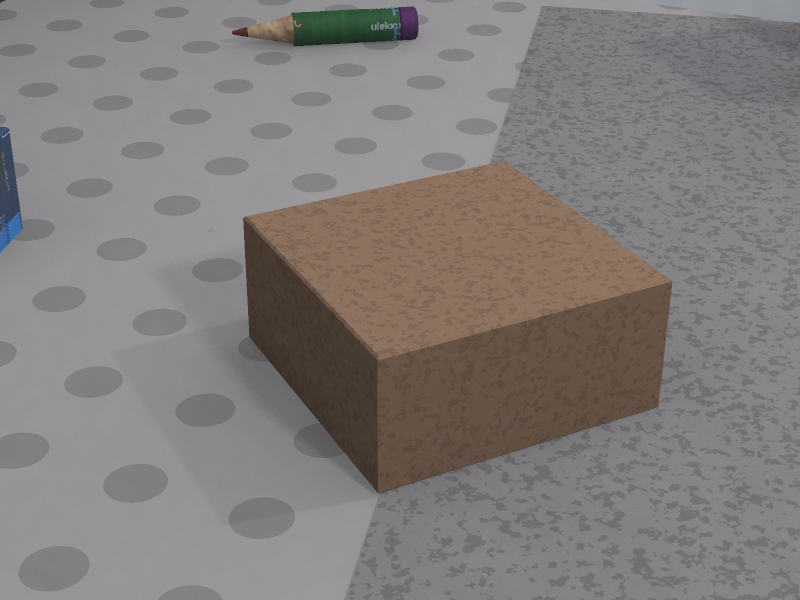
- From this vantage point, how far off is the marker at column 338, row 27? No need to be exact.
- 77 cm.
- How far into the scene is the spot at pixel column 765, row 264, counting from the camera? No need to be exact.
- 56 cm.
- Which of the box at column 453, row 319 and the spot at pixel column 48, row 130 is at the front, depth-wise?
- The box at column 453, row 319.
- Is the spot at pixel column 564, row 195 less than 100 cm out from the lens?
- Yes.
- In this picture, how far from the camera is the spot at pixel column 281, row 526? No need to be exact.
- 42 cm.
